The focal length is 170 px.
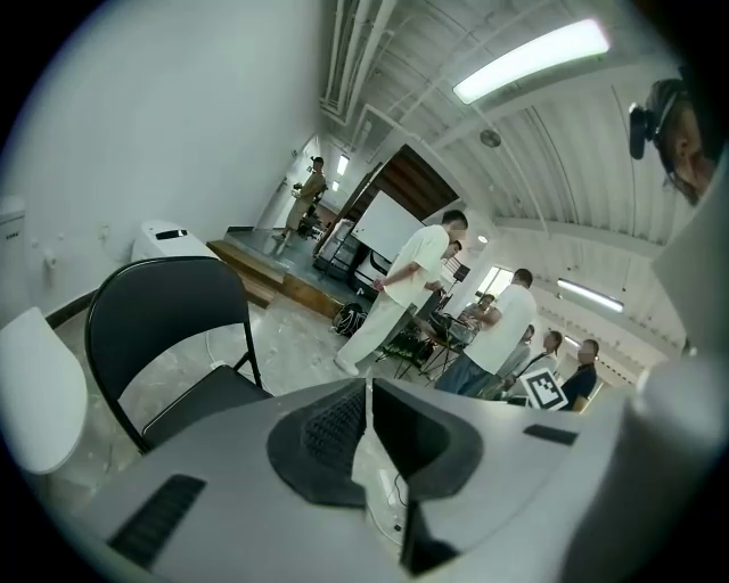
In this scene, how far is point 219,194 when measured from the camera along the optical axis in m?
1.278

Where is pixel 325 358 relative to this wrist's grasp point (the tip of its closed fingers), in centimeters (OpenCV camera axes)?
(-40.5, 56.4, 147.4)

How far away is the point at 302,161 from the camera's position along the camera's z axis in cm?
275.6

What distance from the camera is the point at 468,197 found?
227.1 cm

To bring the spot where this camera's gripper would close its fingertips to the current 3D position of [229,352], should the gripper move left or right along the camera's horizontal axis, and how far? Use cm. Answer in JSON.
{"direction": "left", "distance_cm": 93.2}

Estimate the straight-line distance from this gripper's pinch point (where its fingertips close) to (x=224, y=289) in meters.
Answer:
0.482

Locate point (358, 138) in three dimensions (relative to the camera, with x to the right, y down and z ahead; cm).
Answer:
(-14.4, -276.0, 242.4)

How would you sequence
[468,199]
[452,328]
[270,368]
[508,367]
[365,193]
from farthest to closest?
[365,193], [468,199], [508,367], [452,328], [270,368]

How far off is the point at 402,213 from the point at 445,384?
253.8cm

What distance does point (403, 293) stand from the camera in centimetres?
130.5

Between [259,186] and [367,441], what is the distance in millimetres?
3151

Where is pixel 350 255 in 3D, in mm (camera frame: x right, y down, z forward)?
(-306, -737, 3213)

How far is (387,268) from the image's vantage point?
3318 millimetres

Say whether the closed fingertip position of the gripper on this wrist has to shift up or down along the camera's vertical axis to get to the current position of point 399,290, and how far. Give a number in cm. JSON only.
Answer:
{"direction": "up", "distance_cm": 8.0}

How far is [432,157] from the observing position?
1.984m

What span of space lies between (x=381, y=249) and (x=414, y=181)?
139.1cm

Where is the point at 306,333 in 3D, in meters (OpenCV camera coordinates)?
(-0.630, 0.412, 1.752)

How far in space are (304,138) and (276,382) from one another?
11.213ft

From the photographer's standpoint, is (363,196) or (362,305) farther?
(363,196)

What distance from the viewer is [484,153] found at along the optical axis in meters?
1.519

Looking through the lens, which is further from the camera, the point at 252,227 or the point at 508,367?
the point at 252,227

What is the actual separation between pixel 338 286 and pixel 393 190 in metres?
2.115

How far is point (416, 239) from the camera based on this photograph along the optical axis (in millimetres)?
1323

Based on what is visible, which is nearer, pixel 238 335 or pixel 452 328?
pixel 238 335

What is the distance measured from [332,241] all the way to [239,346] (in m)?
2.473

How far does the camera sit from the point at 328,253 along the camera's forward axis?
10.233 ft

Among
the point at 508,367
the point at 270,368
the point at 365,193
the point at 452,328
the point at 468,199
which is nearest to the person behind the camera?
the point at 270,368
